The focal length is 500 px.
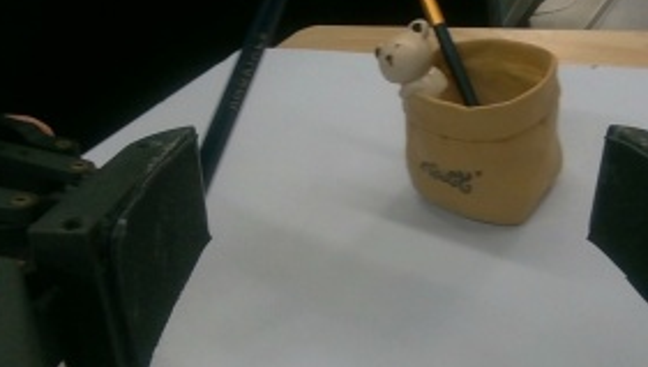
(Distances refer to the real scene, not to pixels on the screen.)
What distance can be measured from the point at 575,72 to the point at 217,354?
305 millimetres

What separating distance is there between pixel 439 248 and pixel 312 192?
0.106m

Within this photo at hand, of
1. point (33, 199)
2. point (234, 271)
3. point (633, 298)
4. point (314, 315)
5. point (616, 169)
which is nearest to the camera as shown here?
point (616, 169)

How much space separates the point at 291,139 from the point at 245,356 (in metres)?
0.193

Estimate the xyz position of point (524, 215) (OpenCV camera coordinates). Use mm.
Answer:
(105, 17, 255)

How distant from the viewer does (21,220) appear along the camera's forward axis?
16.3cm

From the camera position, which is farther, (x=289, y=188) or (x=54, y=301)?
(x=289, y=188)

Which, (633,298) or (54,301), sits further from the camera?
(633,298)

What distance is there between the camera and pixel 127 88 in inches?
47.31

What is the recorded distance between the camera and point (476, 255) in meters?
0.254

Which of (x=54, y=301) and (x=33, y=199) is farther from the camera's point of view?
(x=33, y=199)

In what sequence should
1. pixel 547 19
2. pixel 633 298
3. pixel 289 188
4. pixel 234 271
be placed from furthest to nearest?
pixel 547 19
pixel 289 188
pixel 234 271
pixel 633 298

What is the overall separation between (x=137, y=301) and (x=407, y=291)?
193 millimetres

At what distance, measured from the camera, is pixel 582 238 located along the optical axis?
0.240 metres

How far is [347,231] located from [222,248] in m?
0.083

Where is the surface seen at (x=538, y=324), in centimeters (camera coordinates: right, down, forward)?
(9.4, 6.1, 21.3)

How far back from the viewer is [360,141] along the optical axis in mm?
369

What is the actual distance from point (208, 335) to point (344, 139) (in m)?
0.174

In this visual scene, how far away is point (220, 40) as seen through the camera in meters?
1.362

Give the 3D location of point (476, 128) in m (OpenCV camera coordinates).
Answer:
(0.070, -0.025, 0.225)

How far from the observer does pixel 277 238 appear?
314 mm

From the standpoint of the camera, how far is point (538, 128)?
0.229m

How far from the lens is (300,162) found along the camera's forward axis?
37.4cm
